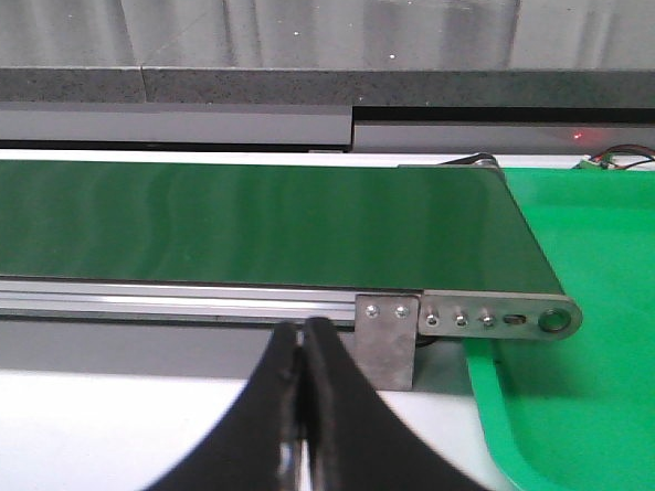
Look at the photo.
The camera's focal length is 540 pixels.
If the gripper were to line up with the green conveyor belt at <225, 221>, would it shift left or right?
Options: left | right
left
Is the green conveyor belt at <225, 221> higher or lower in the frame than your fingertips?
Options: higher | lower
higher
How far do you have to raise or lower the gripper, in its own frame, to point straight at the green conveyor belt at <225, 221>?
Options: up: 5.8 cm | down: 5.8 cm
down: 5.8 cm
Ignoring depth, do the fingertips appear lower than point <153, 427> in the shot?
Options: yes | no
no
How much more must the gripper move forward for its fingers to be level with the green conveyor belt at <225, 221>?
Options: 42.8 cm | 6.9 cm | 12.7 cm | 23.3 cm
23.3 cm
